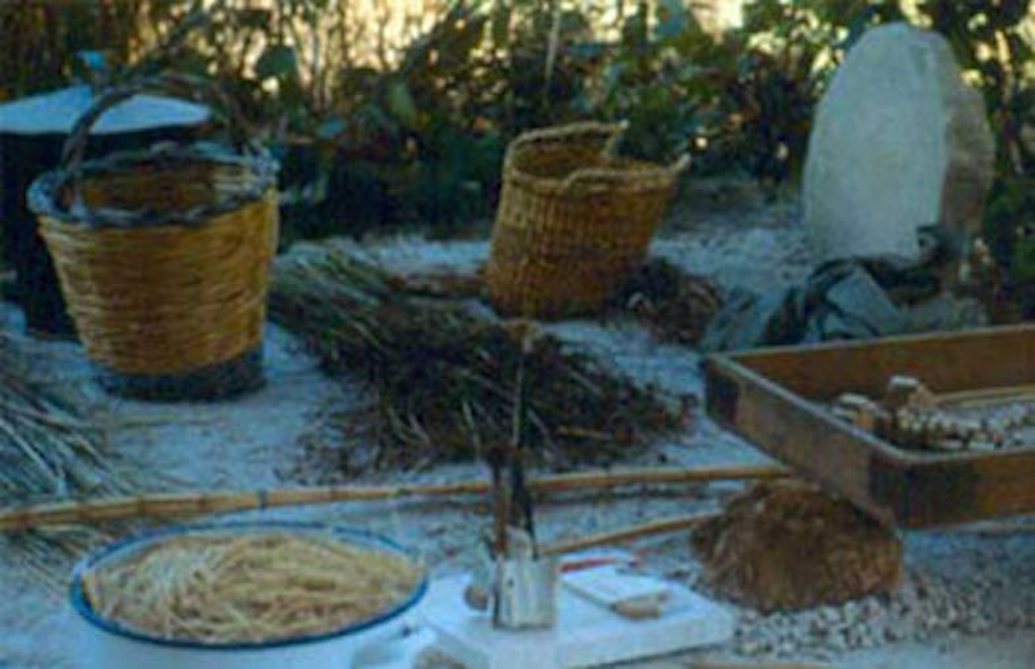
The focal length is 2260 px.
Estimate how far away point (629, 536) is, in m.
4.30
